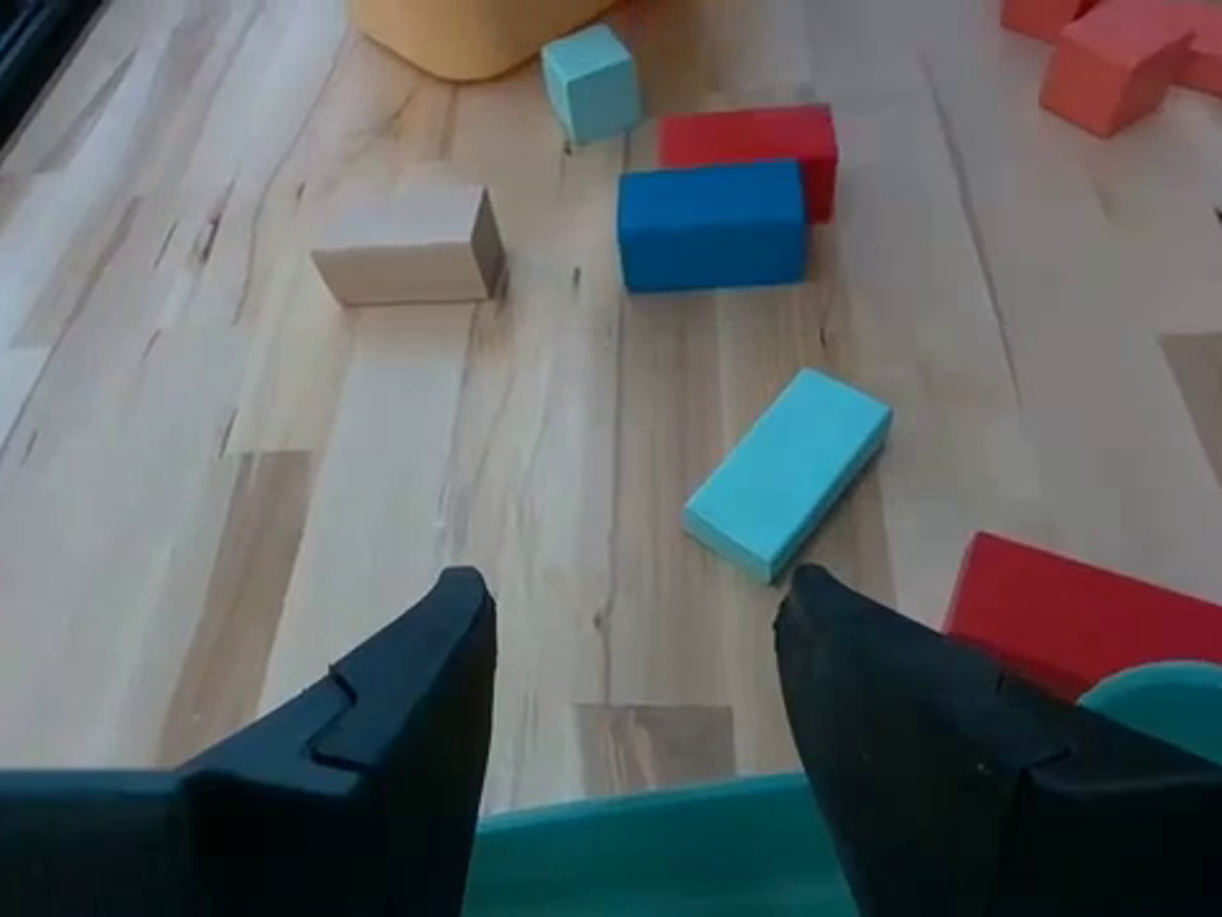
Scanning the photo from top to bottom, do you reach the blue block located at (767, 495) after the teal block located at (591, 80)? -> Yes
Reading the picture as a north-up map, is the teal block located at (591, 80) further north than the red block located at (1067, 620)? -> Yes
If you read the image row by row starting at the bottom edge, which of the red block located at (1067, 620) or the plain wooden block located at (411, 250) comes up first? -> The red block
Which of the blue block located at (767, 495) or the plain wooden block located at (411, 250) leaves more empty space between itself and the bottom of the image? -> The plain wooden block
Which would a vertical shutter slit moving right-to-left across the frame expose last, the blue block located at (767, 495) or the plain wooden block located at (411, 250)? -> The plain wooden block
After the wrist spins the camera half a turn around its viewing axis, where would the plain wooden block located at (411, 250) be relative to the red block located at (1067, 620): right or left? -> Right
